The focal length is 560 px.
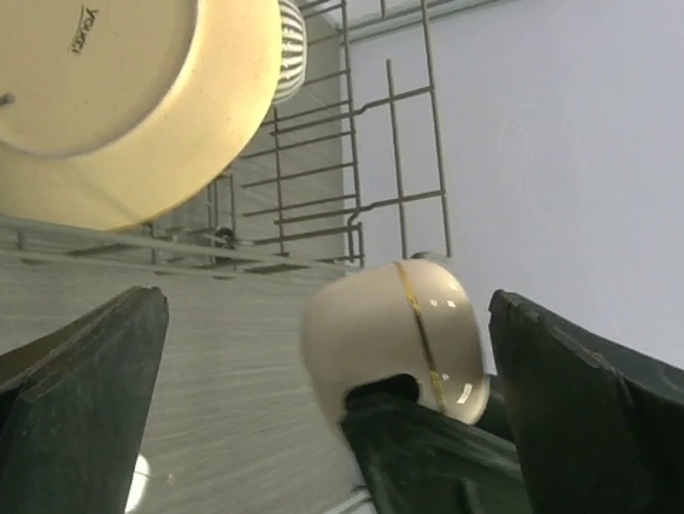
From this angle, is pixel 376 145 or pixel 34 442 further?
pixel 376 145

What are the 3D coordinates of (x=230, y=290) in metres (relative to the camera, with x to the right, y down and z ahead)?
(-0.115, 0.034, 0.578)

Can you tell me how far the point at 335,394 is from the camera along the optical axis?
0.461 ft

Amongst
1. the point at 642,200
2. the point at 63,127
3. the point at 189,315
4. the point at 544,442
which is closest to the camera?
the point at 544,442

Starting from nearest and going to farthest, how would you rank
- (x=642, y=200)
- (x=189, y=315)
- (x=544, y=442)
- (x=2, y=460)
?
(x=2, y=460), (x=544, y=442), (x=189, y=315), (x=642, y=200)

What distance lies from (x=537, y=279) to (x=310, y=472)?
386 mm

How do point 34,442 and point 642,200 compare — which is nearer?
point 34,442

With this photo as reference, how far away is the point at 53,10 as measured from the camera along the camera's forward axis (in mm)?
270

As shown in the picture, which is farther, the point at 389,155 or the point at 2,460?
the point at 389,155

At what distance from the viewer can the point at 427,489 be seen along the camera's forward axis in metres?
0.138

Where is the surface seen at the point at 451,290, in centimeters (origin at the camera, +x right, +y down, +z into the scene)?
(2.7, 0.8, 13.9)

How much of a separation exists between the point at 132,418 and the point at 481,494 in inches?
3.39

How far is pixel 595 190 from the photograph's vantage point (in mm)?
735

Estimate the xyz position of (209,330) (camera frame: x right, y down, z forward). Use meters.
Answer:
(-0.129, 0.071, 0.543)

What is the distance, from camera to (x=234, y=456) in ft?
1.834

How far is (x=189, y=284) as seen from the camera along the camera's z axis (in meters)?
0.524

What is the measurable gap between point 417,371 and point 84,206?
19.9cm

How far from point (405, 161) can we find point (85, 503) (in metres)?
0.785

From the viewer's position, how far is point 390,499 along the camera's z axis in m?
0.139

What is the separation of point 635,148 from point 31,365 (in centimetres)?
78.1

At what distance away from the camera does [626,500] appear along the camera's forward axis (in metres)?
0.083

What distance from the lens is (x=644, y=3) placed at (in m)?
0.741

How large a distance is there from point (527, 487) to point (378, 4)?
0.857 meters
